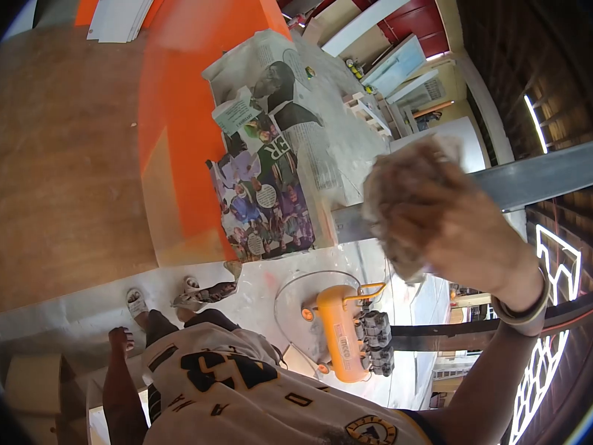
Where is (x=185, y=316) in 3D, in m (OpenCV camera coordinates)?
(-0.600, 0.506, 1.043)

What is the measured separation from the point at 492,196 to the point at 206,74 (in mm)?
527

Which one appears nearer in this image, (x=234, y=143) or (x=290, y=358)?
(x=234, y=143)

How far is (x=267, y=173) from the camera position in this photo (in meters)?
0.366

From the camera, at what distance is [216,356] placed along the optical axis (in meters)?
0.364

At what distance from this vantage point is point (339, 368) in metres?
1.639

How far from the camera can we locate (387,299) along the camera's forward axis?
299.3 centimetres

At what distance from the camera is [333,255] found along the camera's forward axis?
224.4 cm

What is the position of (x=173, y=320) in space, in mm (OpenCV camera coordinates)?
(-686, 547, 1049)

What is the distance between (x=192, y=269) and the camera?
49.31 inches

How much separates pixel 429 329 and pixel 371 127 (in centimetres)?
340.8

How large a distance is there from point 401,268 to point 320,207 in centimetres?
14.3

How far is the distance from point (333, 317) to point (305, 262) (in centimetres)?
54.8

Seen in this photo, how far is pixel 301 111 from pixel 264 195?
151 mm

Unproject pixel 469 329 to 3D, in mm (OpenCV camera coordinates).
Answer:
(1452, 917, 1346)

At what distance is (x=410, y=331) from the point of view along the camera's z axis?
173.3cm

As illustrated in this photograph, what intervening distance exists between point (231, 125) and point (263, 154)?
74 millimetres

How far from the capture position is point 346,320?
1617mm

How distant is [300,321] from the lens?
1.781 m
